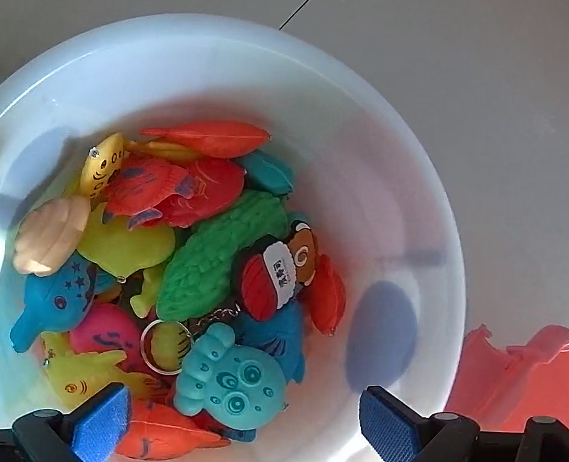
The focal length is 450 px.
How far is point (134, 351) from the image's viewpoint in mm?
163

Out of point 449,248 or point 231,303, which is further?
point 231,303

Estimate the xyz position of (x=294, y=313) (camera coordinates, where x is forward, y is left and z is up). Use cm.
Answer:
(18.6, -0.4, -3.4)

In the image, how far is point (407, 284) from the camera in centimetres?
16.0

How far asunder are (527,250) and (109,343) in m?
0.43

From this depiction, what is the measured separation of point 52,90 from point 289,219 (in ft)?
0.36

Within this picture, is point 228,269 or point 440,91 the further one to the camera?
point 440,91

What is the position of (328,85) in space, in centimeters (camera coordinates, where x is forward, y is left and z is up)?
(14.8, -1.6, 5.0)

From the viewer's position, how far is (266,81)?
156mm

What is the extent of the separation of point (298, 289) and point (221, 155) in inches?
2.57

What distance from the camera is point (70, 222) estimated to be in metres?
0.15

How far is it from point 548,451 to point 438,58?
0.42 m

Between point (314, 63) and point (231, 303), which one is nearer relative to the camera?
point (314, 63)

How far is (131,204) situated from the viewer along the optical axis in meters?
0.16

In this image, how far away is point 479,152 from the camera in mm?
421

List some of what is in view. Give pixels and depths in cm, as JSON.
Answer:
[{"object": "blue fish", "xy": [51, 306], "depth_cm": 15.0}, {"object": "teal octopus", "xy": [232, 384], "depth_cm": 16.4}, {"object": "green bumpy toy", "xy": [220, 257], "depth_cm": 17.4}, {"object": "white bucket", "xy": [184, 40], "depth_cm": 14.1}]

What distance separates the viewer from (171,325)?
0.17 meters

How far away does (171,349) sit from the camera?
0.17 meters
